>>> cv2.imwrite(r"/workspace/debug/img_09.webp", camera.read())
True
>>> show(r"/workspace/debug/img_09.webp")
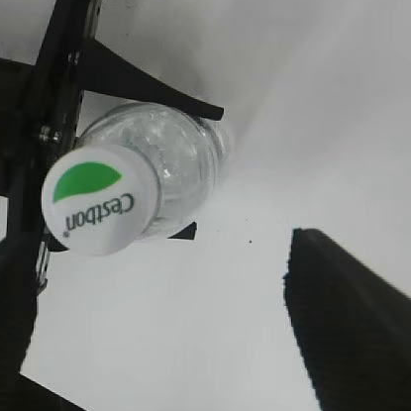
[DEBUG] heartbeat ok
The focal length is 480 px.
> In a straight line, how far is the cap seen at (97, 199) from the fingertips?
about 3.4 cm
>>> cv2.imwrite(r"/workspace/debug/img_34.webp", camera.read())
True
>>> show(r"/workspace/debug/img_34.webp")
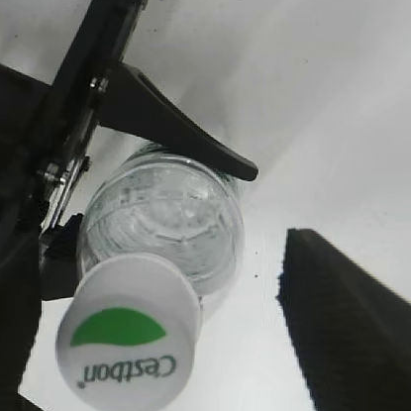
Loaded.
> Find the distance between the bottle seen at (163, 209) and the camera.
about 17.4 cm
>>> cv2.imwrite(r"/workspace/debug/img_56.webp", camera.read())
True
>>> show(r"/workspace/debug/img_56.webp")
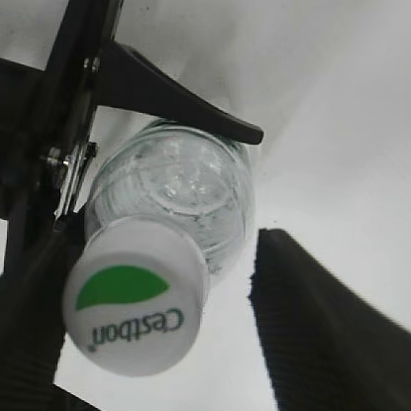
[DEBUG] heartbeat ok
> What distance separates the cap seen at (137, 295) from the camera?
about 10.7 cm
